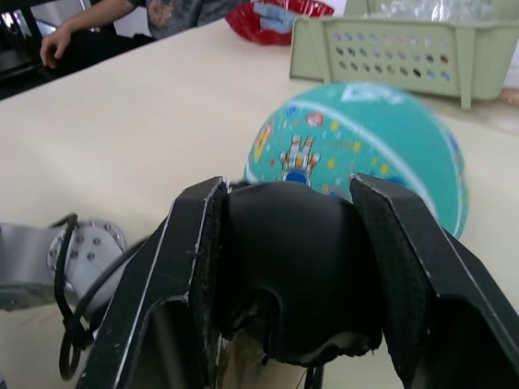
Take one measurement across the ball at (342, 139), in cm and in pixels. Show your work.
True size ≈ 14.6 cm
Endpoints: (267, 120), (464, 172)
Size in the image = sqrt((464 - 267)^2 + (172 - 120)^2) = 204 px
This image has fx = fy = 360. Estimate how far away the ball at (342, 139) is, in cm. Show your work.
Depth = focal length * true size / size in the image = 360 * 14.6 / 204 = 25.8 cm
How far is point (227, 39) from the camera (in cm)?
83.0
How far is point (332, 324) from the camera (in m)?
0.07
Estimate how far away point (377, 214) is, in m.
0.07
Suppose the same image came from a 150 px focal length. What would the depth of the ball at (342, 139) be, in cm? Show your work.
Depth = focal length * true size / size in the image = 150 * 14.6 / 204 = 10.7 cm
